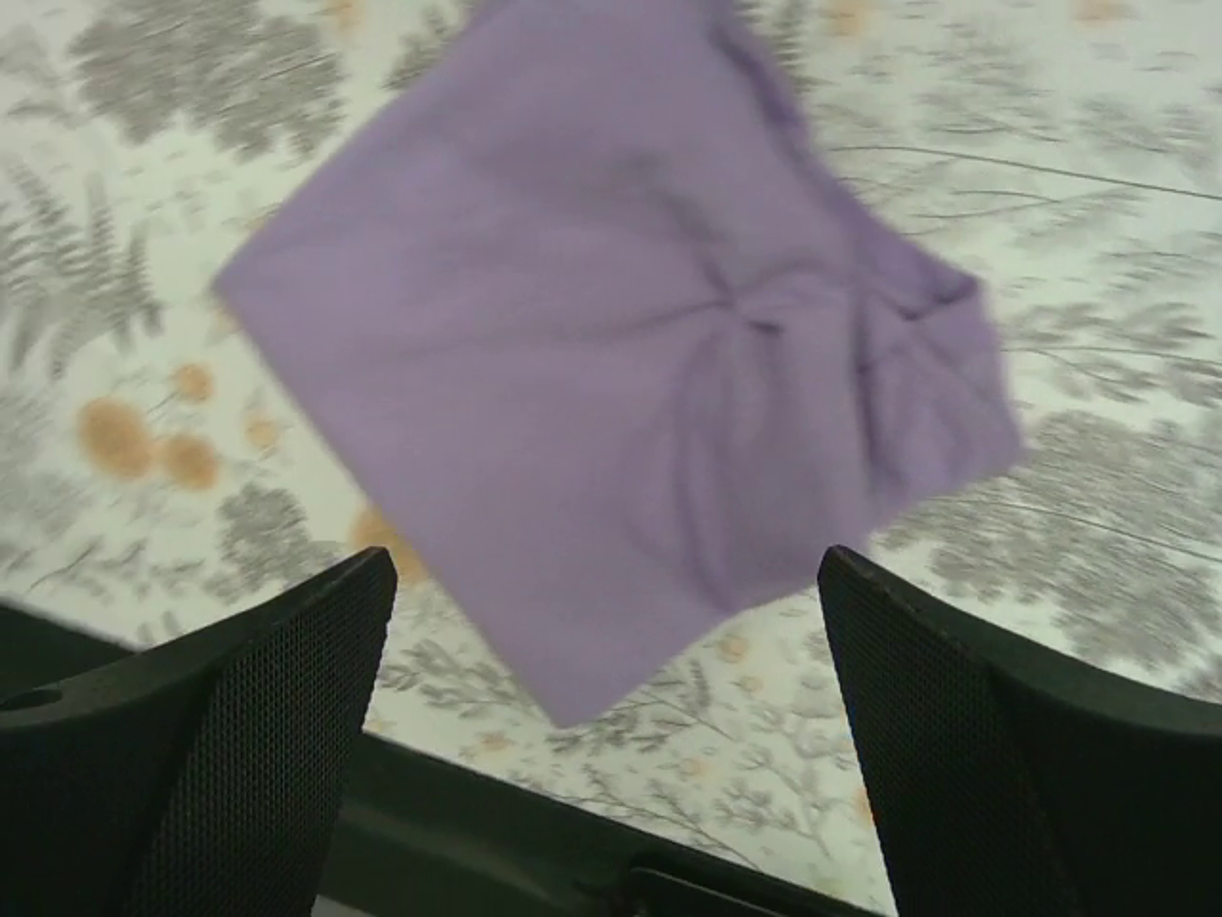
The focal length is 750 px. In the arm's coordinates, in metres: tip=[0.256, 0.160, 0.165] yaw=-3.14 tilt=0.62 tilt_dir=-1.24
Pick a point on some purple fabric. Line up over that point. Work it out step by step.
Purple fabric: at (587, 319)
Where the gripper would land: (693, 415)
Gap right in the image ≈ -0.040 m
Gap up in the image ≈ 0.034 m
Image right, in the arm's axes = (cos(yaw), sin(yaw)) = (cos(-3.14), sin(-3.14)) = (-1.000, -0.002)
Image up, in the arm's axes = (-sin(yaw), cos(yaw)) = (0.002, -1.000)
Move = gap right · image right + gap up · image up = -0.040 · (-1.000, -0.002) + 0.034 · (0.002, -1.000) = (0.040, -0.034) m
Goal = tip + move = (0.256, 0.160) + (0.040, -0.034) = (0.296, 0.126) m
Length of the move = √(0.040² + (-0.034)²) = 0.052 m
Lined up to begin with (within 0.02 m)? 0.052 ≥ 0.02, so no
